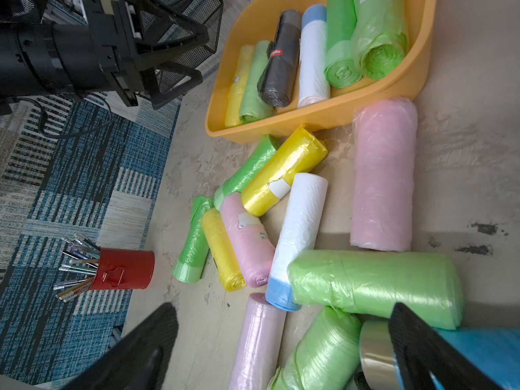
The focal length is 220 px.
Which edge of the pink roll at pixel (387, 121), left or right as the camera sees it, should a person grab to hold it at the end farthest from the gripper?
right

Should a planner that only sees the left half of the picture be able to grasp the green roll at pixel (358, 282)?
no

